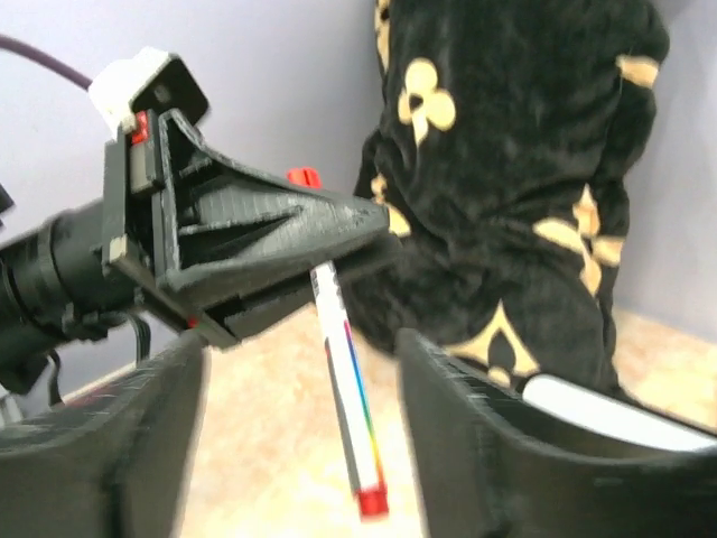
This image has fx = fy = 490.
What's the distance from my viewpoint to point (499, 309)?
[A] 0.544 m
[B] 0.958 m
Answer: [A] 0.544 m
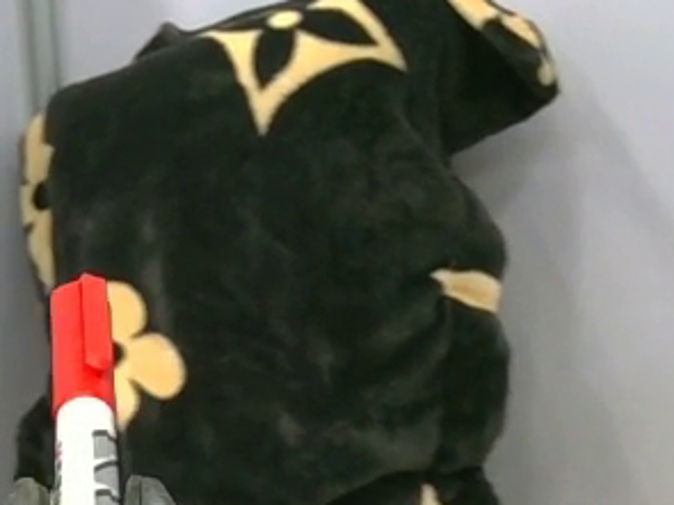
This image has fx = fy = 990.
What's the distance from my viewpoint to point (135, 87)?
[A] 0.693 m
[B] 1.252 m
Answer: [A] 0.693 m
